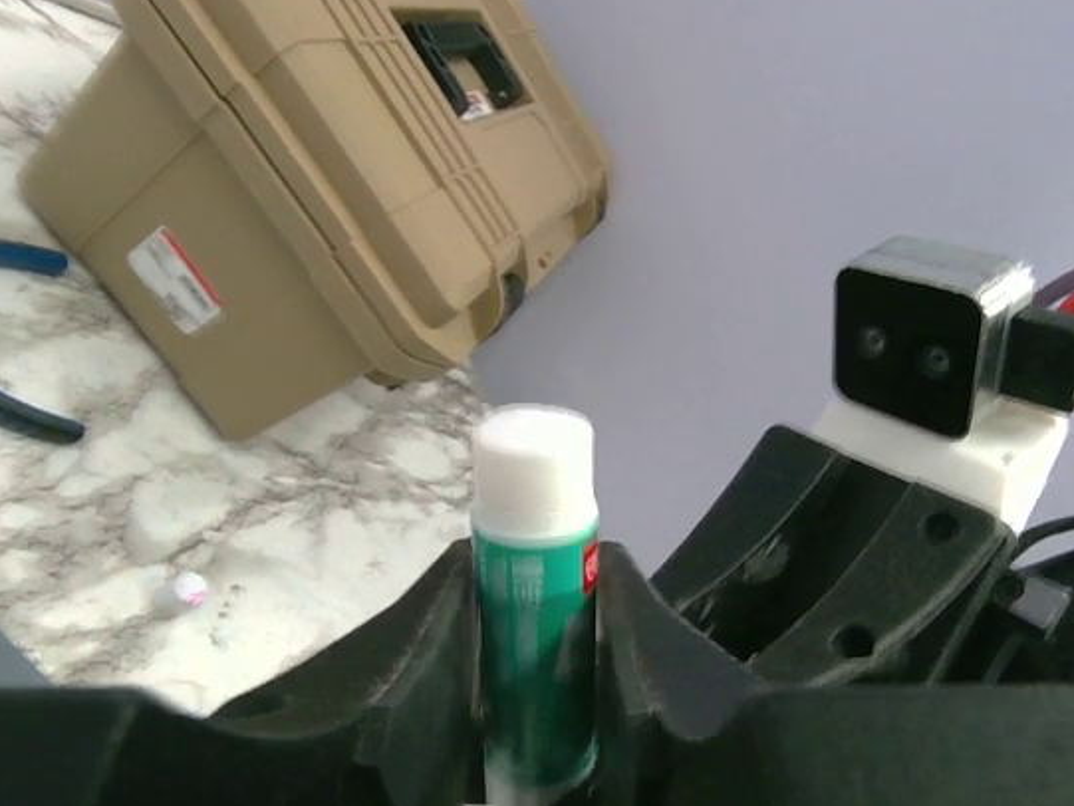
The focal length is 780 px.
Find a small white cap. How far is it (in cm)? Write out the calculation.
Location: (531, 449)
Edges: (535, 405), (535, 537)
Size in the image = 537 - 405 = 132 px
True size ≈ 2.0 cm
Distance = focal length · true size / size in the image = 780 · 2.0 / 132 = 11.8 cm
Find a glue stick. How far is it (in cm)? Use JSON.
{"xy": [535, 511], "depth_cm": 11.3}
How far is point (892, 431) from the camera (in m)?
0.20
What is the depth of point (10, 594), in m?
0.37
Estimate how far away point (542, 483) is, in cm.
11.2
